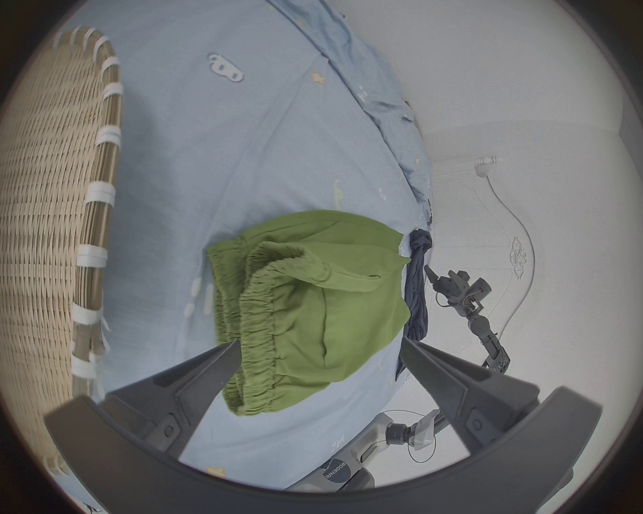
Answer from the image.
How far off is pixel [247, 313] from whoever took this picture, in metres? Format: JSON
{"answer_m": 0.125}
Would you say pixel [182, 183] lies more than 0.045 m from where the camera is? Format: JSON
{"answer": true}
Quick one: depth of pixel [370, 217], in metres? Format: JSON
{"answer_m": 0.367}
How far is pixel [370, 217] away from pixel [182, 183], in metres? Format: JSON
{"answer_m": 0.340}
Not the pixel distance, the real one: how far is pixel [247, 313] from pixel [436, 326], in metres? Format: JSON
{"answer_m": 1.059}
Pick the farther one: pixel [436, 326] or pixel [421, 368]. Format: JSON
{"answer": "pixel [436, 326]"}
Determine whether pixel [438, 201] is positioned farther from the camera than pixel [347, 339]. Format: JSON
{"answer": true}
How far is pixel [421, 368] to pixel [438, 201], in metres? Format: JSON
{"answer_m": 1.285}
